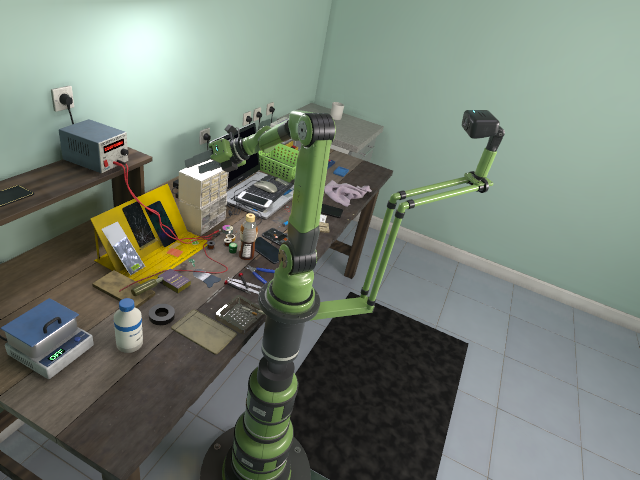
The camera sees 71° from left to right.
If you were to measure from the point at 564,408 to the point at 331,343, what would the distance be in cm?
124.4

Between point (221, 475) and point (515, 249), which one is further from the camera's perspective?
point (515, 249)

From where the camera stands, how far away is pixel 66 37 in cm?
132.0

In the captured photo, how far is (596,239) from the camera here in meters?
2.82

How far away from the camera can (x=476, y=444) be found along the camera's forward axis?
2.04m

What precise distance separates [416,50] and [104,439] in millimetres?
2629

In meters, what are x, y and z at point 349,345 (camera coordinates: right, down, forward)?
(0.158, 0.565, 2.393)

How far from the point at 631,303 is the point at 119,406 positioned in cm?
310.9

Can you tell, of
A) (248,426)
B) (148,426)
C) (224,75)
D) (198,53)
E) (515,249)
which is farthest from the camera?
(515,249)

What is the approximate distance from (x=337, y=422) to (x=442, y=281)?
1.39 m

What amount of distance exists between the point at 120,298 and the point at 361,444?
120.8 cm

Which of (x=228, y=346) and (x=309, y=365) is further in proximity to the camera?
(x=309, y=365)

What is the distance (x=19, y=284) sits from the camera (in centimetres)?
132.1

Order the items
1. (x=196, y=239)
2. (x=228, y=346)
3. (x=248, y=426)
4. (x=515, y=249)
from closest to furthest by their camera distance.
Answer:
(x=228, y=346) < (x=248, y=426) < (x=196, y=239) < (x=515, y=249)

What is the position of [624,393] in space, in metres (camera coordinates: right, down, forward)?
(1.686, 0.850, 2.475)

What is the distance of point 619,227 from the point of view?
8.972 feet

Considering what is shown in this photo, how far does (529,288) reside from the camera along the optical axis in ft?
10.30

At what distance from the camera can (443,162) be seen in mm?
3008

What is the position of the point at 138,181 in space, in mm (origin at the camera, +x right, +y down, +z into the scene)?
(-650, -209, 1601)

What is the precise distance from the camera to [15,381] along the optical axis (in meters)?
1.07

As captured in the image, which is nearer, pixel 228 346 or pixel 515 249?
pixel 228 346

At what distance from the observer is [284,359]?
1279 millimetres

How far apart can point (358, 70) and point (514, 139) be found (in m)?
1.09
